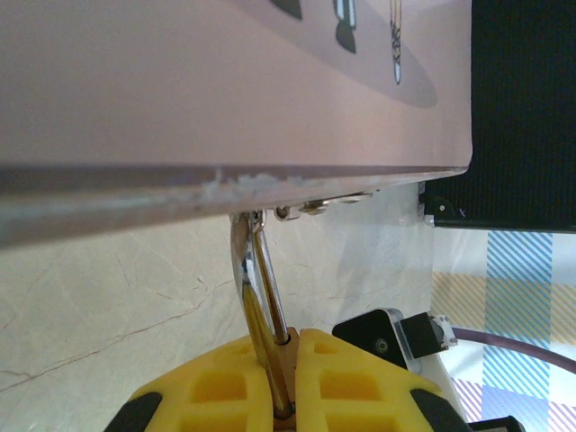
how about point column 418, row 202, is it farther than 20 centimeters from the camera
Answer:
yes
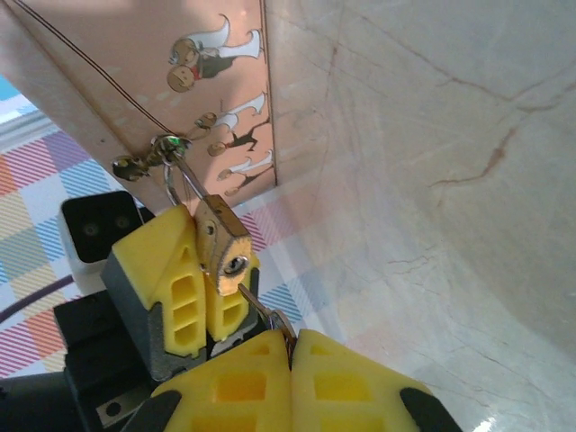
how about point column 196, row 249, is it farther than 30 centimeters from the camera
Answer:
no
